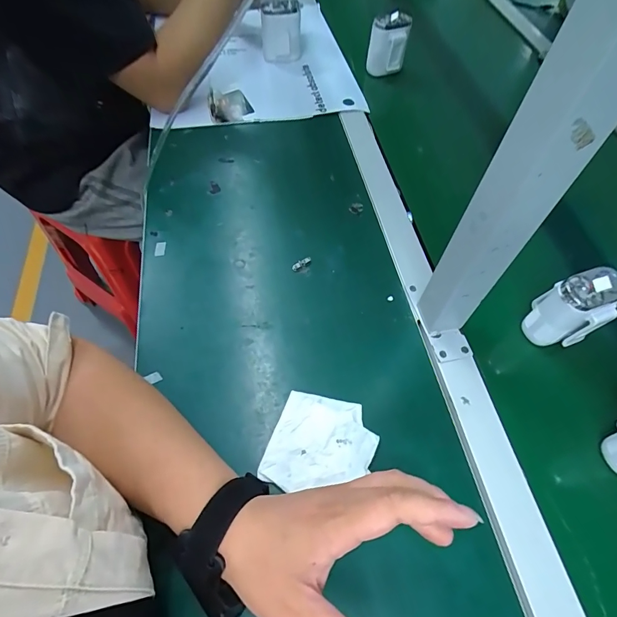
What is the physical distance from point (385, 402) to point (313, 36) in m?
0.622

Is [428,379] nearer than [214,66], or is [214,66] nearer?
[428,379]

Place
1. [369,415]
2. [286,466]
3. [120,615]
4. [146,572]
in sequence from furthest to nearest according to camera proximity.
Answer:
[369,415]
[286,466]
[146,572]
[120,615]

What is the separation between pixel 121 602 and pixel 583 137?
360mm

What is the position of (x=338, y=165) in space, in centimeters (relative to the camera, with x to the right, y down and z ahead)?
(4.2, -19.8, 53.4)

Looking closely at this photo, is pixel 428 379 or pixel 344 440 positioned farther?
pixel 428 379

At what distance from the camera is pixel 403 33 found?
62.1 centimetres

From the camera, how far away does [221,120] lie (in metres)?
0.597

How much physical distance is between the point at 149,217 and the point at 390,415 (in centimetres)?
37.5

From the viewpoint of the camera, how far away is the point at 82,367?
1.051ft

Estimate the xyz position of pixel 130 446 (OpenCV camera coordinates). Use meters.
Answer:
(-0.128, 0.099, 0.277)

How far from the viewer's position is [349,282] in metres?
0.448

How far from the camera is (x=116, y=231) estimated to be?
79.8 centimetres

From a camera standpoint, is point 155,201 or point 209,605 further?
point 155,201

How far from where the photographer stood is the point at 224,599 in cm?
25.2

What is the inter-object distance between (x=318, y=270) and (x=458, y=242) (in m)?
0.174

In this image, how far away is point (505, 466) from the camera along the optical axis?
0.349 metres

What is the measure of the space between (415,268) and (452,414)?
16.7cm

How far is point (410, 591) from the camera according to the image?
0.291 metres

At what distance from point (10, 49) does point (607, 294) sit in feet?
2.630

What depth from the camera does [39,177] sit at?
0.735m

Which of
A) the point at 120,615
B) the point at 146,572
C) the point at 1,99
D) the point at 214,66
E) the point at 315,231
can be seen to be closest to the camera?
the point at 120,615

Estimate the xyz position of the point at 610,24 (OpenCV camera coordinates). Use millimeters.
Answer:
(136, -128, 173)
